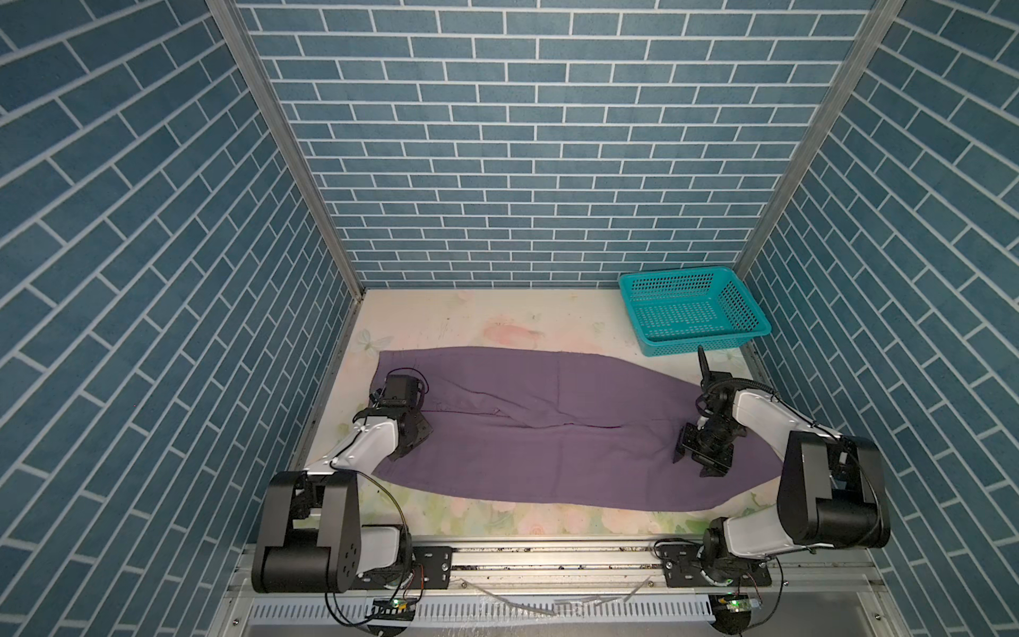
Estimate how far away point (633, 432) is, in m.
0.916
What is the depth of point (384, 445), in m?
0.598
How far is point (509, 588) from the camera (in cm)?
73.8
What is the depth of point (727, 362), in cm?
108.4
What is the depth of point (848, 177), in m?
0.818
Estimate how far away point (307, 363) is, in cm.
100.0
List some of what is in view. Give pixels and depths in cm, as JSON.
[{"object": "teal plastic basket", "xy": [668, 311], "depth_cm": 119.0}, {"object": "white vent grille strip", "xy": [669, 608], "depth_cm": 71.7}]
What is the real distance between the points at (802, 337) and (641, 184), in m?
0.543
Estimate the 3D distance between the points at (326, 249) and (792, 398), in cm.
131.1
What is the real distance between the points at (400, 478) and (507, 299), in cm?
59.1
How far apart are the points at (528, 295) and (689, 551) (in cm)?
78.2
